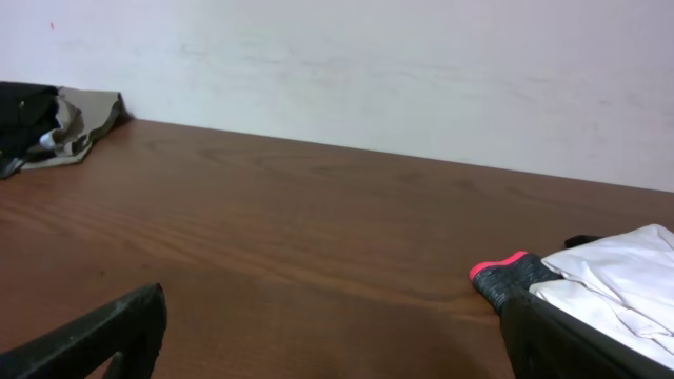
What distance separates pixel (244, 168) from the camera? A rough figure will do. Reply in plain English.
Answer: It's roughly 53 cm from the lens.
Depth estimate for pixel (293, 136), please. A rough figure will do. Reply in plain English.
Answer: Close to 63 cm.
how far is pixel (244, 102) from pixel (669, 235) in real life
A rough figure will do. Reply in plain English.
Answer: About 61 cm apart.
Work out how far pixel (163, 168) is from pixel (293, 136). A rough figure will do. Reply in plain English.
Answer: Around 23 cm.
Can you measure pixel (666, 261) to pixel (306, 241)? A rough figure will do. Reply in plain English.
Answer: About 34 cm, straight-line.
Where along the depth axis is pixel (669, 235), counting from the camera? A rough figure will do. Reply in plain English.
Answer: 34 cm or so.
